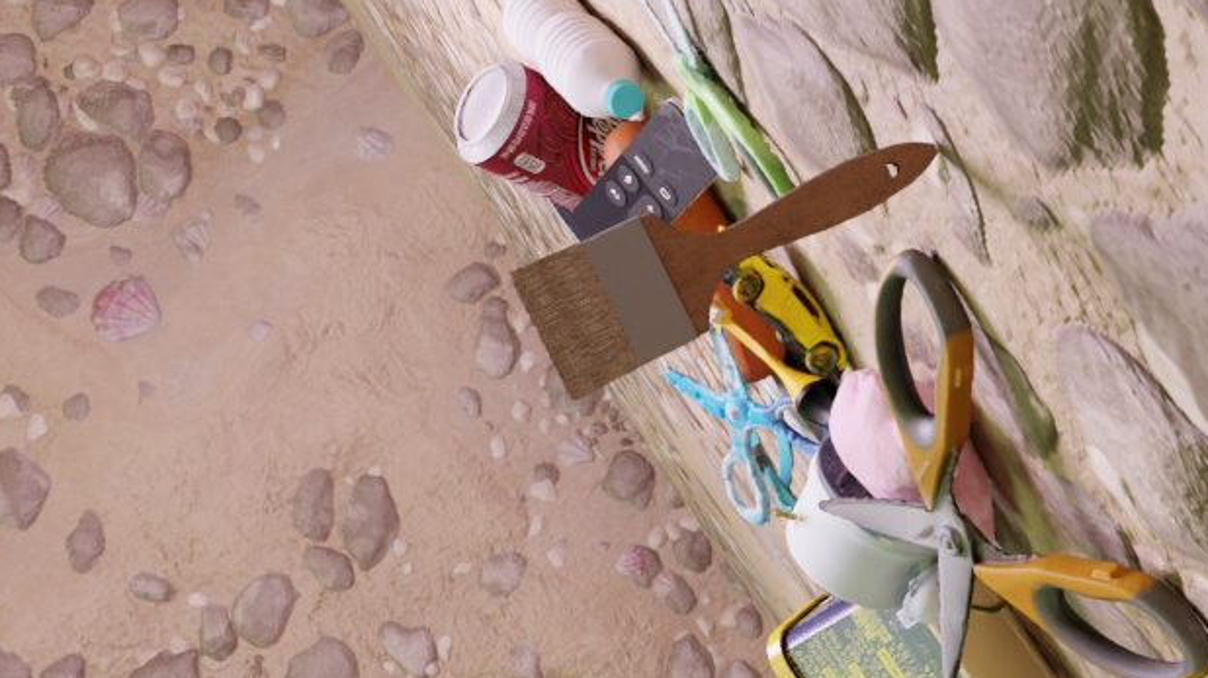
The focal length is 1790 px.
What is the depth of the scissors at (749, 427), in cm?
100.4
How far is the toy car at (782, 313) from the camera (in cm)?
92.3
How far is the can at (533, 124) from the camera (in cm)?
103.8
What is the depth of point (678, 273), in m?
0.572
